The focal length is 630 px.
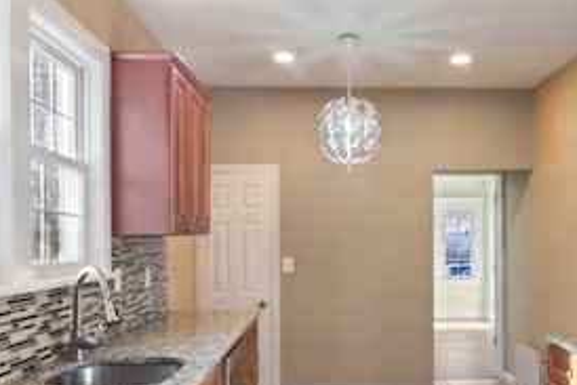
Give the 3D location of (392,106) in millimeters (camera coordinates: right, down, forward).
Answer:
(921, -733, 5441)

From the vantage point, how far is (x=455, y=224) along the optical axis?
10577 millimetres

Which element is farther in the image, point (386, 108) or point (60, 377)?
point (386, 108)

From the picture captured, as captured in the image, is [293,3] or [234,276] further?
[234,276]

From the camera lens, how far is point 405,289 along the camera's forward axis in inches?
210

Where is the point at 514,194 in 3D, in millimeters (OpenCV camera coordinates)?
(2145, 27, 5746)

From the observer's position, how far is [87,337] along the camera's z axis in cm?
275

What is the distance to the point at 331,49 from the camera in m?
4.36

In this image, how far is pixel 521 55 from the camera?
14.4ft

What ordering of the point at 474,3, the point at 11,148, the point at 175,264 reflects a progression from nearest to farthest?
the point at 11,148 < the point at 474,3 < the point at 175,264

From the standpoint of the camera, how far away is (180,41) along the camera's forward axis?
14.1 ft

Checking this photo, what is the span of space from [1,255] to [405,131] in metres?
3.81

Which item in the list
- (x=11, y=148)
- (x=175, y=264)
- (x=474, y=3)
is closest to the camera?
(x=11, y=148)

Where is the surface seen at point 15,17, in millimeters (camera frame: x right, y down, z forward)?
(-961, -614, 2412)

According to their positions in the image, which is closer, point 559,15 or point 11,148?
point 11,148

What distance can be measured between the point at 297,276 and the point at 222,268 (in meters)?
0.65

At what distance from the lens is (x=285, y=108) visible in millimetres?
5474

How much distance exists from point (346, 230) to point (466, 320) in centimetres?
579

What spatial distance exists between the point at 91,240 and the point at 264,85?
2.61 meters

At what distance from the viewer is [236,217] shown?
5.45m

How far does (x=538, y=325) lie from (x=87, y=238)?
3683 mm

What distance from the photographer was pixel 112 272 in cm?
335

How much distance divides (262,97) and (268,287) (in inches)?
64.0
